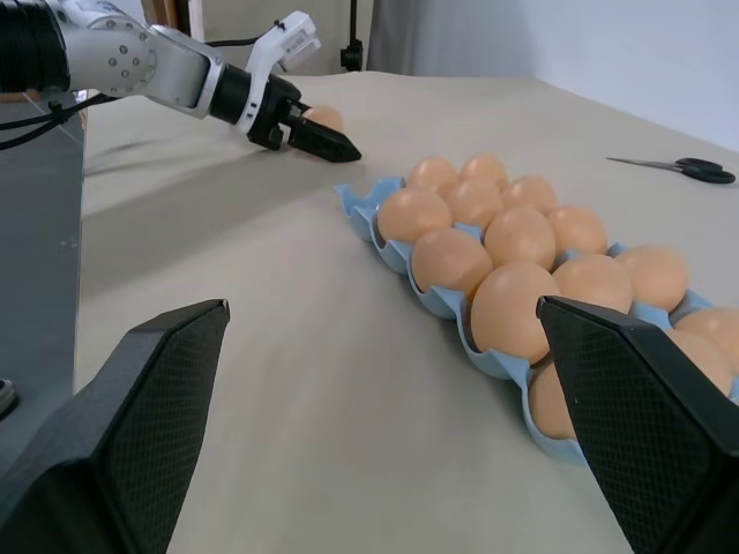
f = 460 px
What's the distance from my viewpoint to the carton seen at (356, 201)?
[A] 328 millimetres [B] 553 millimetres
[A]

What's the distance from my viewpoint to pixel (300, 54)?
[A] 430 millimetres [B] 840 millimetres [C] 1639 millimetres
[A]

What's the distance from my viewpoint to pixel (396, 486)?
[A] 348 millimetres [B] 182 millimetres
[B]

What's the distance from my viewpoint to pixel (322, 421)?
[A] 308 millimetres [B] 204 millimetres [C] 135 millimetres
[B]

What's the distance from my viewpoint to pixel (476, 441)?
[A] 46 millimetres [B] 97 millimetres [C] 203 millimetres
[C]

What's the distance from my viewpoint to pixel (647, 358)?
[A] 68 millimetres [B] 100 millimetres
[A]

